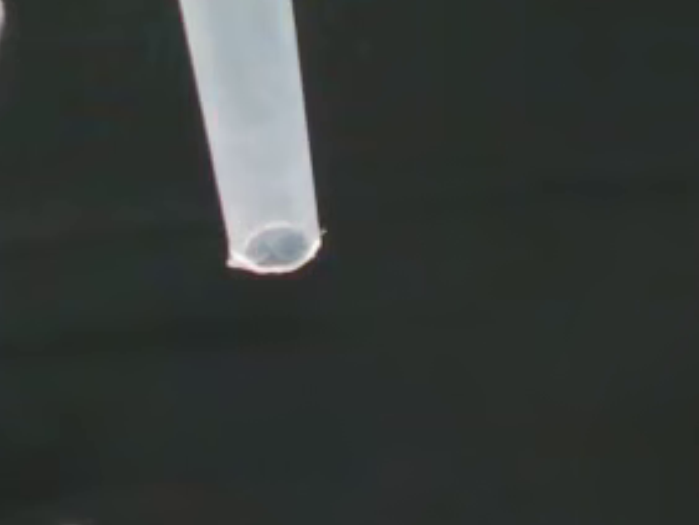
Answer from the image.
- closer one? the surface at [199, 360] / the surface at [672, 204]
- the surface at [199, 360]
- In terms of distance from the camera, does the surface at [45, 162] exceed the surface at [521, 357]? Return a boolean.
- true
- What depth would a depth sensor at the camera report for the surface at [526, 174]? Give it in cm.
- 66cm
